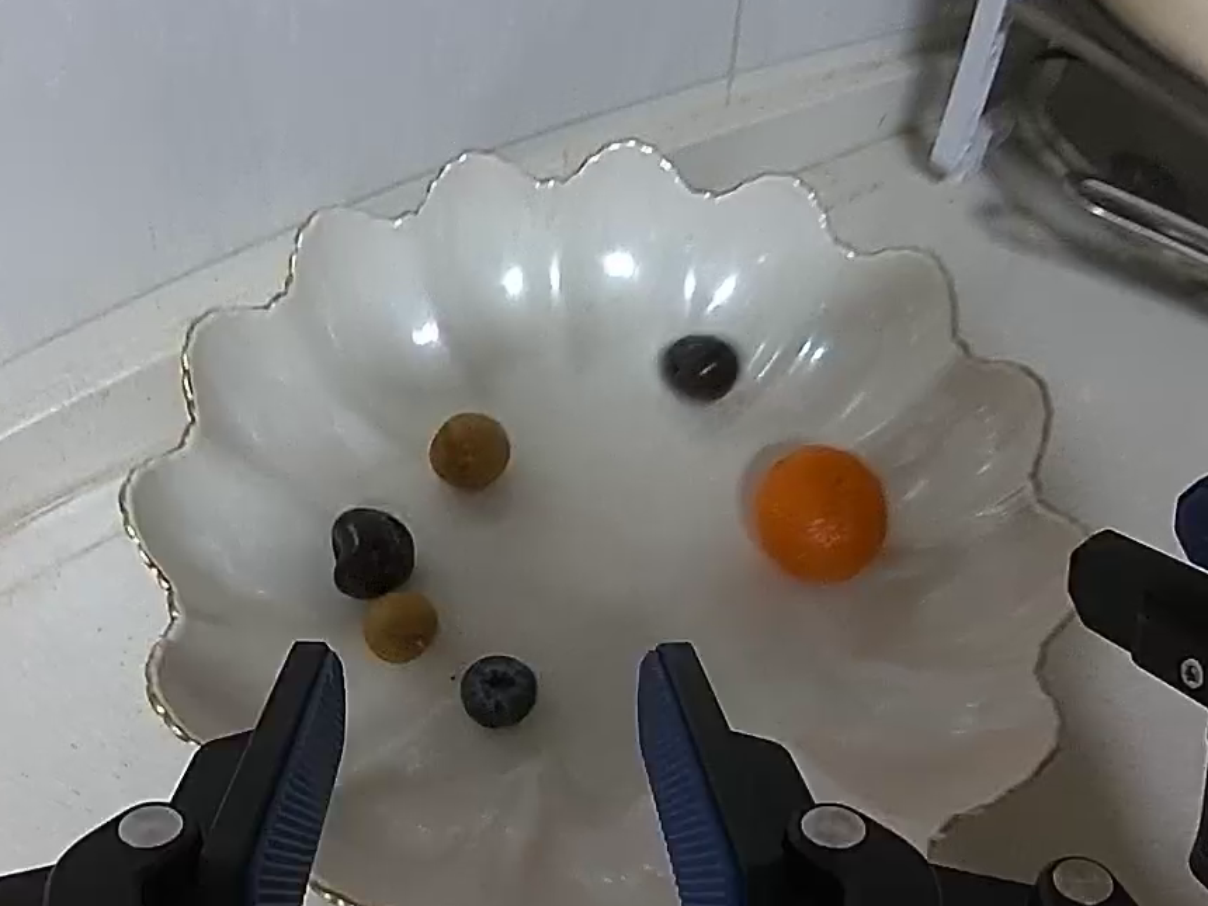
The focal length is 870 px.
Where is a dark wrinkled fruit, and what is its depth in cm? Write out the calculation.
Position in the image: (371, 547)
Edge pixels: (372, 509), (372, 599)
Apparent size = 599 - 509 = 90 px
True size ~ 2.9 cm
Distance = focal length * true size / apparent size = 870 * 2.9 / 90 = 28.0 cm
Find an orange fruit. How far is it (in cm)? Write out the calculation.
Position in the image: (823, 514)
Edge pixels: (821, 445), (821, 582)
Apparent size = 582 - 445 = 137 px
True size ~ 4.4 cm
Distance = focal length * true size / apparent size = 870 * 4.4 / 137 = 27.9 cm
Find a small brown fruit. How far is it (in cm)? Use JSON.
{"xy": [472, 445], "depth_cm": 29.2}
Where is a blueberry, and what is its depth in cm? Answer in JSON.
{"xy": [496, 686], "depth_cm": 25.1}
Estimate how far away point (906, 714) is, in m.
0.229
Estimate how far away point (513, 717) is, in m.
0.249
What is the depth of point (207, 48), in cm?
24.5
